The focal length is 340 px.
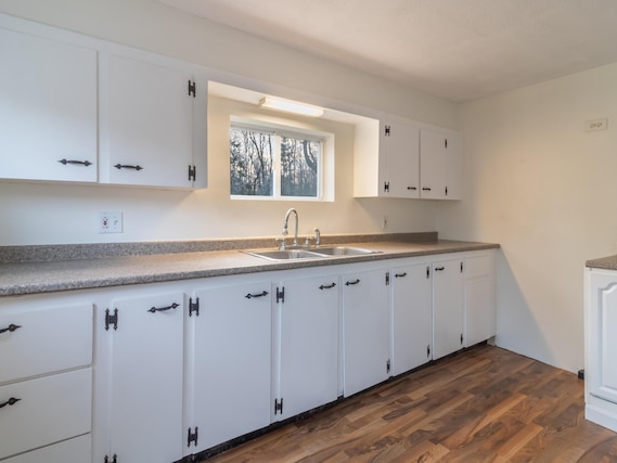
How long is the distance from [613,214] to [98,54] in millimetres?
3357

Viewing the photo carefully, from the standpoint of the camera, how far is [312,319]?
6.35ft

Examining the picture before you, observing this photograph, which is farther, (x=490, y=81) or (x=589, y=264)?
(x=490, y=81)

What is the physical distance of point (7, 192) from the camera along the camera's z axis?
65.0 inches

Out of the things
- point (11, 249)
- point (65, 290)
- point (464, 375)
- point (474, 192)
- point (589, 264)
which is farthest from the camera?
point (474, 192)

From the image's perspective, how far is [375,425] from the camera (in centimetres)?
193

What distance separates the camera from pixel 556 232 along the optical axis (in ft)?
9.00

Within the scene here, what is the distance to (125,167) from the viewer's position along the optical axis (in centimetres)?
169

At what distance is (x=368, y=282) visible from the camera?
7.15 feet

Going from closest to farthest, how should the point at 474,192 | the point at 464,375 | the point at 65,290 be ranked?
1. the point at 65,290
2. the point at 464,375
3. the point at 474,192

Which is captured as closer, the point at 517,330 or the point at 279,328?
the point at 279,328

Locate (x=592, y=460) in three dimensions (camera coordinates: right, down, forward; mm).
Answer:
(1403, 1130, 1685)

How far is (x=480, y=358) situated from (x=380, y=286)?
1401 mm

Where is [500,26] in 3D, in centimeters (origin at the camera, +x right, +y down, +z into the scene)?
(113, -121, 202)

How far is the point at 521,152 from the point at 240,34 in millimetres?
2465

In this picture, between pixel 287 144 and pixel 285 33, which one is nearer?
pixel 285 33

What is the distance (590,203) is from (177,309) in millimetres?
2937

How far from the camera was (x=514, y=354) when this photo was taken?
9.86 feet

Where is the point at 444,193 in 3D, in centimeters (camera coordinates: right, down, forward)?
(128, -36, 323)

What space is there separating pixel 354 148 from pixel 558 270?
194 centimetres

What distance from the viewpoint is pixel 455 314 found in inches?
110

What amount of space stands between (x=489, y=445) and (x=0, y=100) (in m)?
2.80

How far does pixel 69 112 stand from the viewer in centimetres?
156
